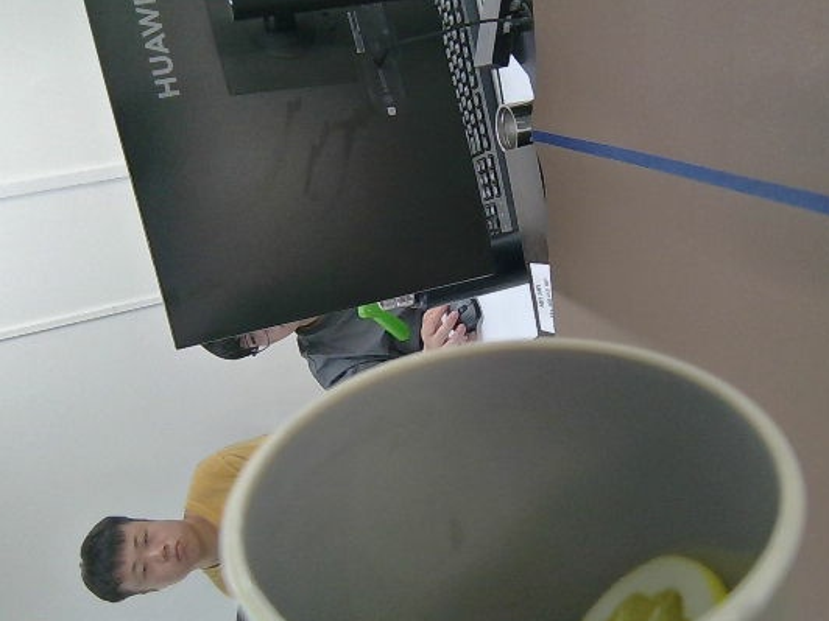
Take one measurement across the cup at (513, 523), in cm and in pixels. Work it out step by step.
Physical span ~ 8.7 cm
Edge pixels: (223, 523), (803, 523)
Span in pixels = 803 - 223 = 580 px
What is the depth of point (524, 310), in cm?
104.6
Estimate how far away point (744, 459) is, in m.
0.127
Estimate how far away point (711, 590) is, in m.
0.126
